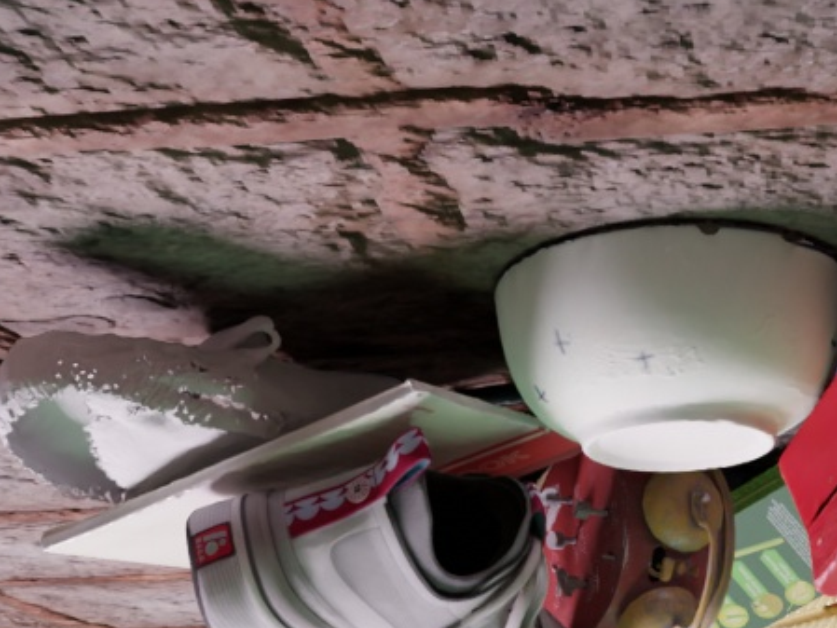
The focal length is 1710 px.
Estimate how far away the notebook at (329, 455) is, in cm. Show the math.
Endpoints: (41, 544), (524, 414)
True size ~ 22.9 cm
Size in pixels = sqrt((524 - 41)**2 + (544 - 414)**2) = 500 px
Distance from the camera = focal length * true size / size in pixels = 1710 * 22.9 / 500 = 78.3 cm
